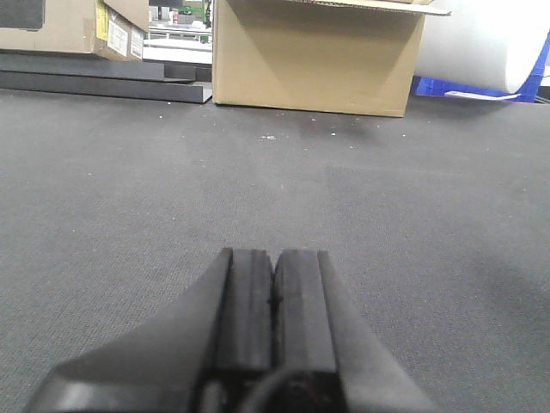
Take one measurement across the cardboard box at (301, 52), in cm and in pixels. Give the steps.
Physical size ≈ 43.9 cm
Opposite edges: (214, 46), (415, 60)
Apparent size = sqrt((415 - 214)^2 + (60 - 46)^2) = 201 px
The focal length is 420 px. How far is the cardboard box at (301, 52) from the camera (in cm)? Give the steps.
Distance from the camera = focal length * physical size / apparent size = 420 * 43.9 / 201 = 91.7 cm
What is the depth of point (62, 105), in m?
0.860
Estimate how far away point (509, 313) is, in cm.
33.7
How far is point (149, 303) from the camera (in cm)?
31.7
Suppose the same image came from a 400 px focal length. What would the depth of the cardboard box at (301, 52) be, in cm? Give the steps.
Distance from the camera = focal length * physical size / apparent size = 400 * 43.9 / 201 = 87.4 cm
